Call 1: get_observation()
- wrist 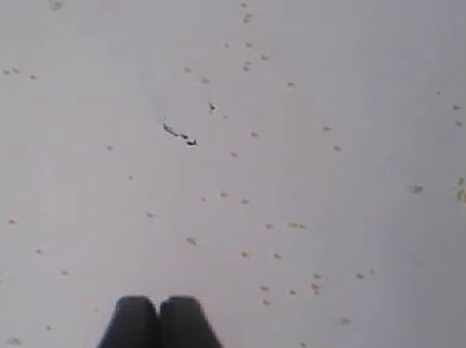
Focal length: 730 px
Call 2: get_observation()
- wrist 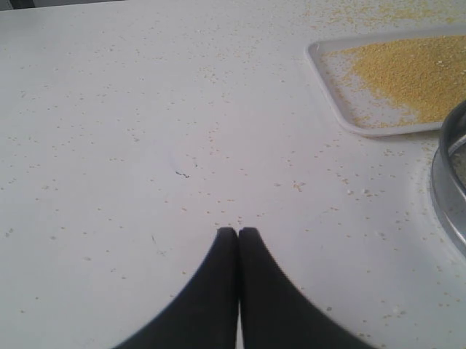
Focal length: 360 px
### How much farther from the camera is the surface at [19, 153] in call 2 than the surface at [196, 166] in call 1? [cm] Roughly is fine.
9 cm

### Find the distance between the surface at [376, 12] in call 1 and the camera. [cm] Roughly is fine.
approx. 28 cm

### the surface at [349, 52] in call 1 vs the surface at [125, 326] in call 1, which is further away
the surface at [349, 52] in call 1

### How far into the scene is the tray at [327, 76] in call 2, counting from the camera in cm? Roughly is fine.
approx. 43 cm

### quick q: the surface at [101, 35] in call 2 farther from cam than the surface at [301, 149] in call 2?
yes

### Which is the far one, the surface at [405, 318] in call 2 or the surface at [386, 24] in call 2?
the surface at [386, 24] in call 2

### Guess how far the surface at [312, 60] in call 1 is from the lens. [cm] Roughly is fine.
approx. 28 cm

